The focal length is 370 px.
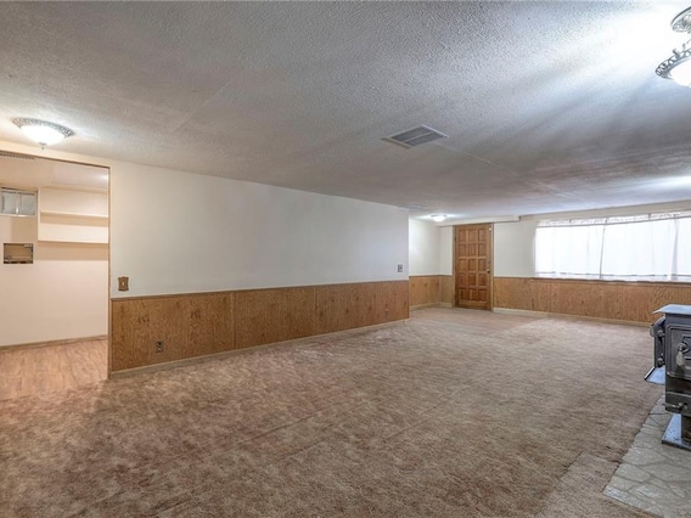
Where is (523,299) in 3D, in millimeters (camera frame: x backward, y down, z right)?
(-8394, 941, 4114)

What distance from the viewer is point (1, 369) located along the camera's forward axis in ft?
14.2

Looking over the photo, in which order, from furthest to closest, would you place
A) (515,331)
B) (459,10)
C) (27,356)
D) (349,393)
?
(515,331)
(27,356)
(349,393)
(459,10)

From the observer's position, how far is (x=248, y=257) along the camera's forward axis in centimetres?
509

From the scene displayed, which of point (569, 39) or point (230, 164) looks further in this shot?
point (230, 164)

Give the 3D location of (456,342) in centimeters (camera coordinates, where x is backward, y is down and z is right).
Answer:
(-555, 127, 169)

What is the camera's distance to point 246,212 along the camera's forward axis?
5.05 metres

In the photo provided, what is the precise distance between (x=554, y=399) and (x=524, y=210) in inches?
209

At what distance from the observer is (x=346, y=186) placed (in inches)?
207

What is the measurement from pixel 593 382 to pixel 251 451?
3403mm

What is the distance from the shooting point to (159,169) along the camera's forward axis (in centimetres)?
428

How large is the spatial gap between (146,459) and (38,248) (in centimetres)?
476

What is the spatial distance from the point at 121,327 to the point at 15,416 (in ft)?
3.82

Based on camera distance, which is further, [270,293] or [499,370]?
[270,293]

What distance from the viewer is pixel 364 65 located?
1964 mm

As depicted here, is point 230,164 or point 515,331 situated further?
point 515,331

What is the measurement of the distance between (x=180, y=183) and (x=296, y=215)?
1.71 m

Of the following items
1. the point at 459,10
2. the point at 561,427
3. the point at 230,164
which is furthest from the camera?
the point at 230,164

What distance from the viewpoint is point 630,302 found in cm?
690

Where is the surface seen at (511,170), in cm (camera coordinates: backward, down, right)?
(-420, -102, 191)

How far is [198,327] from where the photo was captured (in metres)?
4.58

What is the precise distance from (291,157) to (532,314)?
6855mm

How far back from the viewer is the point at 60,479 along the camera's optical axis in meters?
2.15
